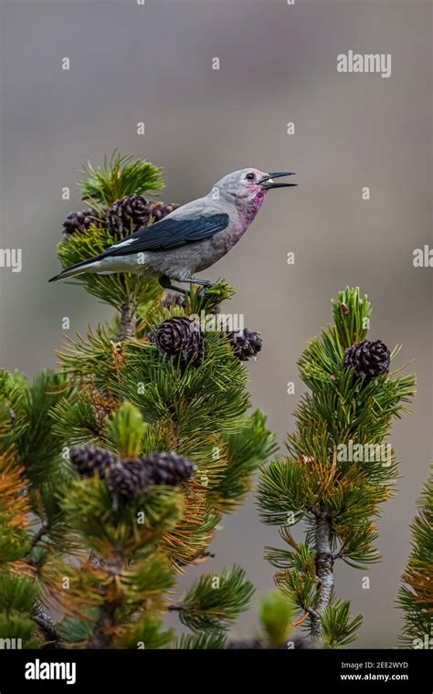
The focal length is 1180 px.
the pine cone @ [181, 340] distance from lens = 1031 millimeters
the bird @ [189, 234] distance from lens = 1426 millimeters
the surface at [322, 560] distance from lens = 1025 millimeters
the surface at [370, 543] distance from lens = 1041 millimeters
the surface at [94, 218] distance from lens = 1216 millimeters
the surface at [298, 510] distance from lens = 1044 millimeters
